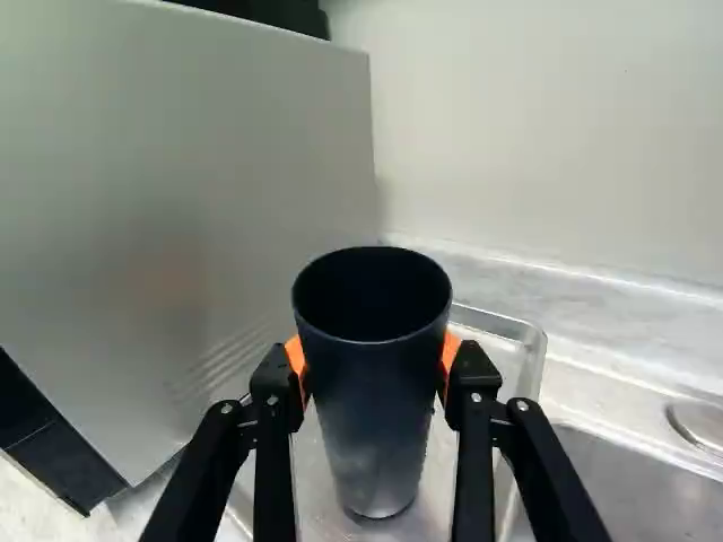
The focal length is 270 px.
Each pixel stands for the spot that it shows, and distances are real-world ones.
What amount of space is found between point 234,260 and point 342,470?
6.71 inches

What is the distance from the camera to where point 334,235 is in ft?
1.05

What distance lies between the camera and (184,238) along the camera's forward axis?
0.18m

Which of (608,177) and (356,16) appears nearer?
(608,177)

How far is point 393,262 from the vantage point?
0.504ft

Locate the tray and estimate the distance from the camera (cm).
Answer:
(503,326), 35.0 cm

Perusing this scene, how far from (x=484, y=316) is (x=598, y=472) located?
0.610 feet

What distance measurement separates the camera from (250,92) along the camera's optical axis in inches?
7.76

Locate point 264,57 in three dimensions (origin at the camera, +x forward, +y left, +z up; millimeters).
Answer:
(200, 81, 169)

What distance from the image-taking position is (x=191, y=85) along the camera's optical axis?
0.545 feet

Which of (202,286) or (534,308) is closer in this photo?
(202,286)

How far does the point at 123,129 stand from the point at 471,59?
0.34 meters

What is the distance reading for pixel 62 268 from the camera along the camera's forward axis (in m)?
0.14

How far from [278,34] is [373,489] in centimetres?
32.1

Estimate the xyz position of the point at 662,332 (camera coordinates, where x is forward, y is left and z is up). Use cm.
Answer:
(28.9, -31.8, -5.6)

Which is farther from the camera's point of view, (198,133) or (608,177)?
(608,177)

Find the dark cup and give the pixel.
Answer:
[376, 424]

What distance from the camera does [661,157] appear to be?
0.827 ft

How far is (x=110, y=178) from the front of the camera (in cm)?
14.5
